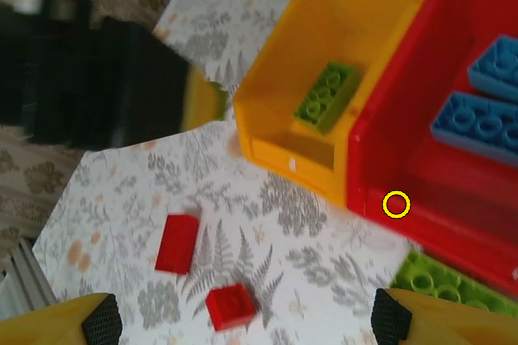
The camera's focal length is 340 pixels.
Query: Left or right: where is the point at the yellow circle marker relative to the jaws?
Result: right
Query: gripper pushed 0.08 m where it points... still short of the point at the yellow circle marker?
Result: yes
